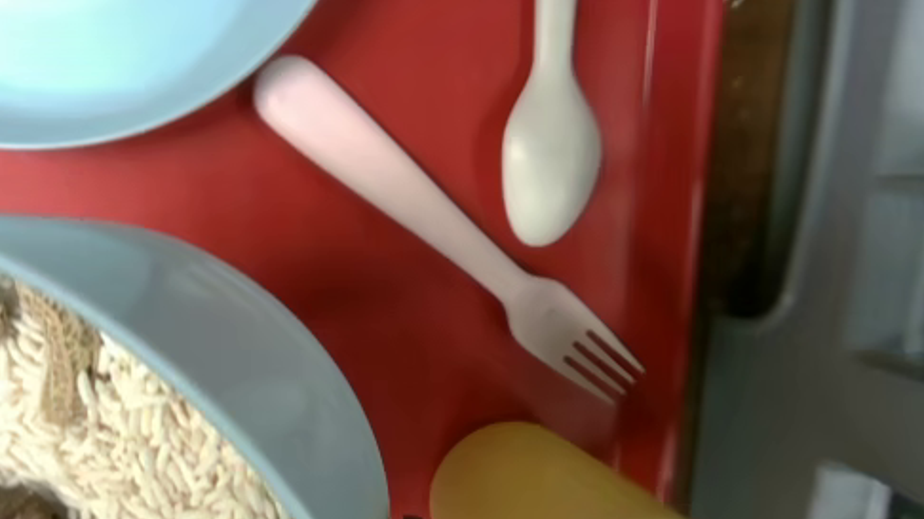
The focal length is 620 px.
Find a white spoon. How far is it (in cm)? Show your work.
Pixel: (552, 147)
Endpoints: (510, 115), (592, 115)
Span in pixels = 592 - 510 = 82 px
True span ≈ 2.6 cm
Depth = focal length × true span / span in pixels = 620 × 2.6 / 82 = 19.7 cm
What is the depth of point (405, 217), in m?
0.19
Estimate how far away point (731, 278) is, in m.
0.23
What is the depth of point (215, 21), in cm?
16.8
